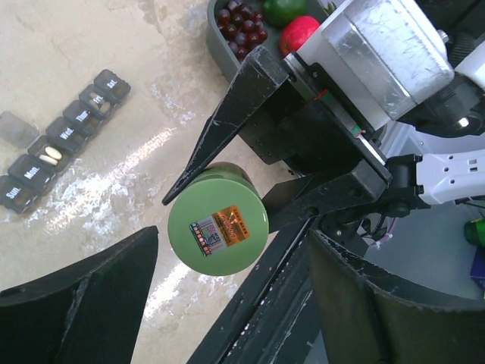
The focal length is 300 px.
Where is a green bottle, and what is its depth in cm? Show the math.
Pixel: (474, 229)
Edges: (474, 220), (474, 245)
Size in the image = 245 - 220 = 25 px
Real size ≈ 6.1 cm
Depth = focal length × real size / size in the image = 300 × 6.1 / 25 = 73.2 cm
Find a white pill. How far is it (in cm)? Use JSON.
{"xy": [53, 152], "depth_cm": 34.2}
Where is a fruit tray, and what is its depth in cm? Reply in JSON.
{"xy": [220, 49], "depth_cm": 43.8}
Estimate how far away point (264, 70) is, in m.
0.139
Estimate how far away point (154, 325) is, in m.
0.362
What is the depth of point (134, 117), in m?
0.402
